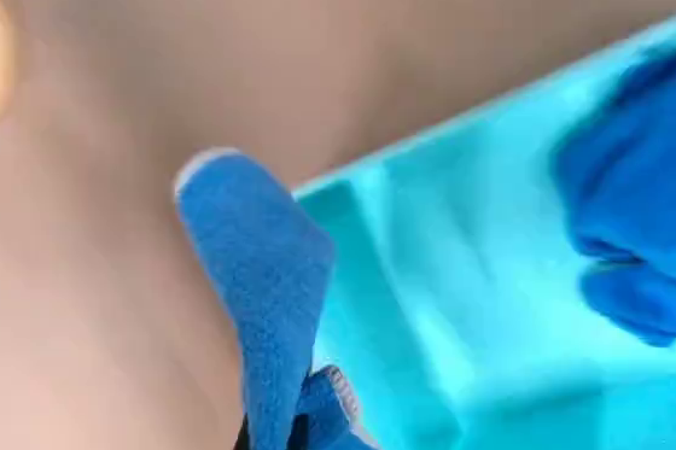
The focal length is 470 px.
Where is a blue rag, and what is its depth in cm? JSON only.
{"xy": [621, 165], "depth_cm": 27.9}
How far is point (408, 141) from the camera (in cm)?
31.8
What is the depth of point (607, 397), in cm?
34.3
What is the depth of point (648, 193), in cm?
26.8
